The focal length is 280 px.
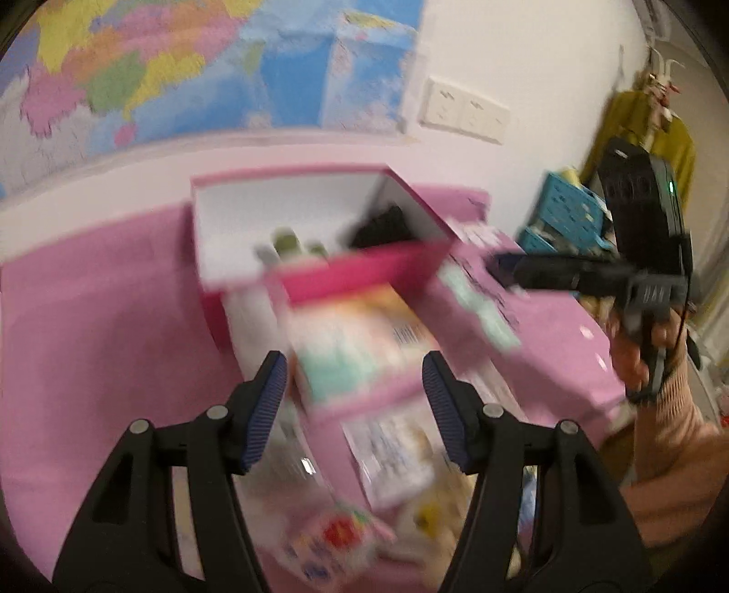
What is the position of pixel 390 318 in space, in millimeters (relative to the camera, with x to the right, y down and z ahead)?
(33, 29, 253)

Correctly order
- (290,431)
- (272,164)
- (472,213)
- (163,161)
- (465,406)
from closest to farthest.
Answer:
(465,406) → (290,431) → (163,161) → (272,164) → (472,213)

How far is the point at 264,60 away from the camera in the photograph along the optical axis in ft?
0.802

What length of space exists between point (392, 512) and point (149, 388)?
241 mm

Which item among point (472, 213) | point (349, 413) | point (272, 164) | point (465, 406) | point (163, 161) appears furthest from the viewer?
point (472, 213)

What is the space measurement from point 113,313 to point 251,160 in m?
0.270

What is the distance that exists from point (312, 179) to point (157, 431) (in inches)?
13.50

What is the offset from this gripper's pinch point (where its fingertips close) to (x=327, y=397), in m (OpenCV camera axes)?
(-0.019, 0.045, 0.060)

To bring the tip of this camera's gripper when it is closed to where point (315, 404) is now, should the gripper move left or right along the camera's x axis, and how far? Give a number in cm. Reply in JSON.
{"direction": "left", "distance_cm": 2.9}

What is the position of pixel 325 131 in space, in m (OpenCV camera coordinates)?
(-0.041, -0.222, 0.356)

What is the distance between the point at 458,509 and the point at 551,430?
0.174 m

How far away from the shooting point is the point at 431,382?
0.102 metres

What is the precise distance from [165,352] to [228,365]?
71 millimetres

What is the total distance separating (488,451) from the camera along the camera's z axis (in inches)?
2.37

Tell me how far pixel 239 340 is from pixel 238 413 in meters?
0.103

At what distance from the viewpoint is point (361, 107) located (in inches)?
13.83

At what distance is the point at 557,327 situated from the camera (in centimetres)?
37.2

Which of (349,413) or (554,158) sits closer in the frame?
(349,413)

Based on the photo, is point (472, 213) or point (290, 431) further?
point (472, 213)

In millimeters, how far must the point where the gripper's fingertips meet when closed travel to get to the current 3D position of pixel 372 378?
86

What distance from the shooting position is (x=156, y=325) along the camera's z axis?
0.250 m

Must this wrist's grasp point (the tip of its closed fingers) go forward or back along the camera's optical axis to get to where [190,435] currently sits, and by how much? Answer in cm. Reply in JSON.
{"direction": "back", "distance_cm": 7.1}

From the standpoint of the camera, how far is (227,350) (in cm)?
24.8

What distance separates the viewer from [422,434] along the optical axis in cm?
22.8

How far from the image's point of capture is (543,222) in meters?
0.772

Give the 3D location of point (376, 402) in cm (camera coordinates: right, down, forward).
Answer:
(2.1, 10.8, 24.6)

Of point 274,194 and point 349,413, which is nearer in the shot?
point 349,413
